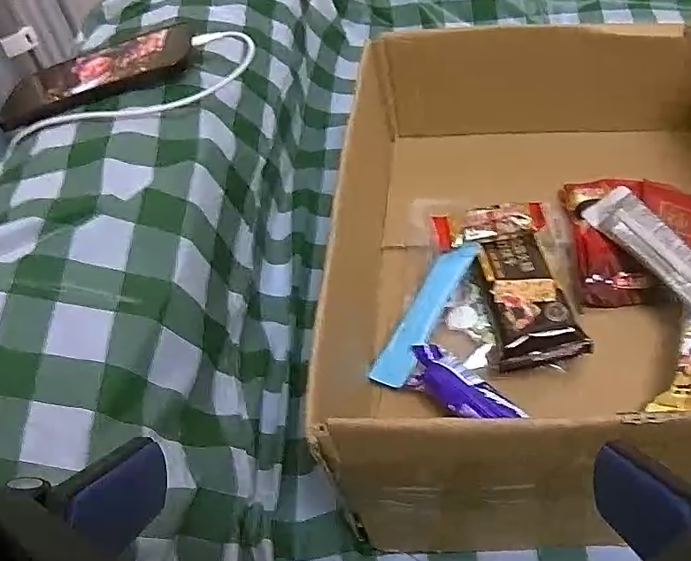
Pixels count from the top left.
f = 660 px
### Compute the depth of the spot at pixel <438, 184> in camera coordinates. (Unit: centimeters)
50

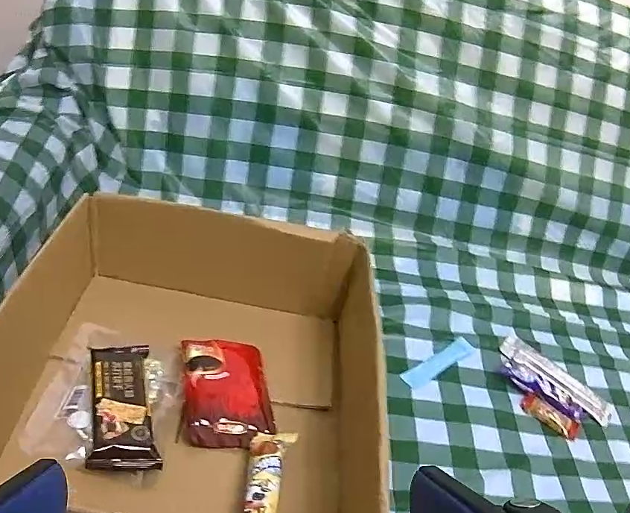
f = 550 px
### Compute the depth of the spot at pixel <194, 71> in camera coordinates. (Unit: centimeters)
71

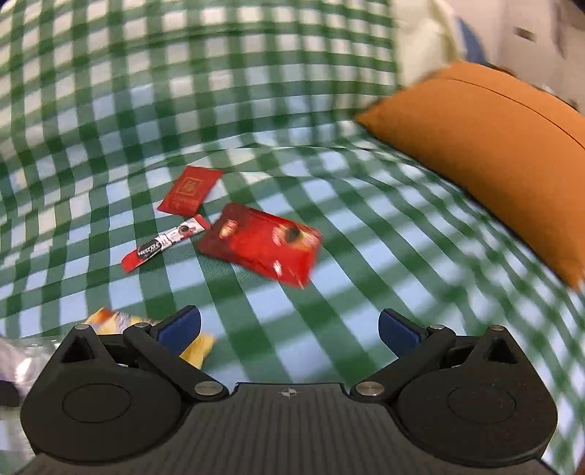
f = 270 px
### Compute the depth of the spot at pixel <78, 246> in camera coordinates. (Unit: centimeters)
24

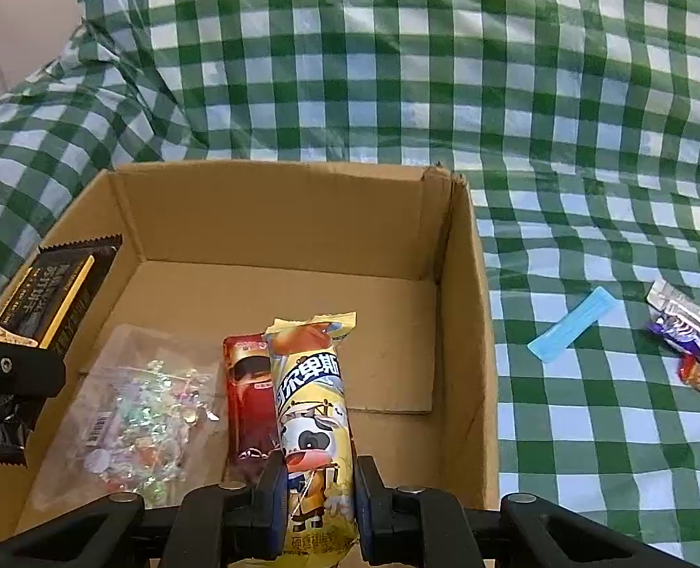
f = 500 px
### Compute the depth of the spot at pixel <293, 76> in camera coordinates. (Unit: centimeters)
55

